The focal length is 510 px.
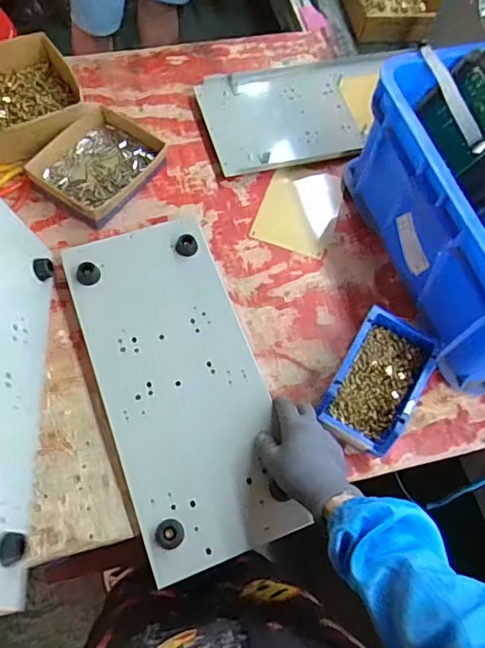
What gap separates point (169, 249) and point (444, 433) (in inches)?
17.63

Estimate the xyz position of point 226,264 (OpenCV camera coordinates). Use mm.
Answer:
(-24, -87, 749)

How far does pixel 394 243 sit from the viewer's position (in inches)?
28.97

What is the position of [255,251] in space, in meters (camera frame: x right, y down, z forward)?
(0.019, -0.108, 0.757)

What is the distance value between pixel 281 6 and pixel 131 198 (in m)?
0.59

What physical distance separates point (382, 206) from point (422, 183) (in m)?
0.12

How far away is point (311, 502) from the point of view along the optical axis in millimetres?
513

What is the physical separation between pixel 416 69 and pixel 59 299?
22.29 inches

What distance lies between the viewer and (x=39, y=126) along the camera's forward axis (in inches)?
30.32

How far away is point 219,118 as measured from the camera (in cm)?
83.6

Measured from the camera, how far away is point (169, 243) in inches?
28.29

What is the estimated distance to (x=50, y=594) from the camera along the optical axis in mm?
1253

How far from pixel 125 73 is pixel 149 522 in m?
0.73

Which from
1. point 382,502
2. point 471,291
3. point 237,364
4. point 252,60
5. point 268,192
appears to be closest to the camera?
point 382,502

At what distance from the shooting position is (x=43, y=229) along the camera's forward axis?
0.75 metres

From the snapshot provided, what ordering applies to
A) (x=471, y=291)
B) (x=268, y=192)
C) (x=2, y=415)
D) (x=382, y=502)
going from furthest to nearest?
(x=268, y=192), (x=471, y=291), (x=2, y=415), (x=382, y=502)

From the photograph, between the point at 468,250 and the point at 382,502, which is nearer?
the point at 382,502

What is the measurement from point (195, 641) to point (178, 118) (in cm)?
74.5

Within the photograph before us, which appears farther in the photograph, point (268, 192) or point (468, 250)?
point (268, 192)

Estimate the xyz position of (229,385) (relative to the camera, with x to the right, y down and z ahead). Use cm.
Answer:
(-1.6, 7.9, 65.2)

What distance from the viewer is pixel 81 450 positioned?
0.63m

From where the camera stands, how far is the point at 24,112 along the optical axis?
0.82 meters
